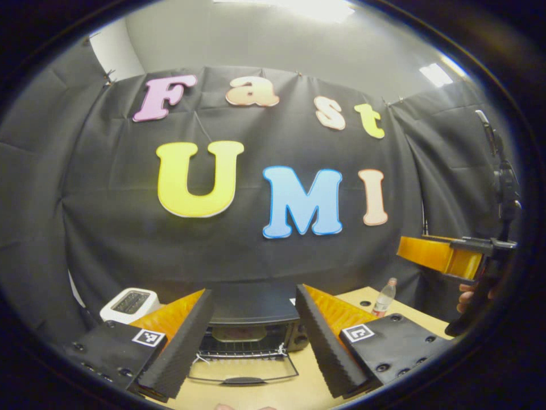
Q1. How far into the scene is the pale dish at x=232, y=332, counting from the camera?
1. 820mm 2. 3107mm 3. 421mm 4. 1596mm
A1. 3. 421mm

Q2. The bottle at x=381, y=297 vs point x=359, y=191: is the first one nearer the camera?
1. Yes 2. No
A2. 1. Yes

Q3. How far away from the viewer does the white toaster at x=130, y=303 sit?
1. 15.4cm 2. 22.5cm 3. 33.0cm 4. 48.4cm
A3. 3. 33.0cm

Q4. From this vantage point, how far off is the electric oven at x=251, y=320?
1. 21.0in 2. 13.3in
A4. 2. 13.3in

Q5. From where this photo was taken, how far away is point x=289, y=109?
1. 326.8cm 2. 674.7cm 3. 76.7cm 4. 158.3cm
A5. 3. 76.7cm

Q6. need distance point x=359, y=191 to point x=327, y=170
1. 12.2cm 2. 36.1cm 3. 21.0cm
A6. 3. 21.0cm

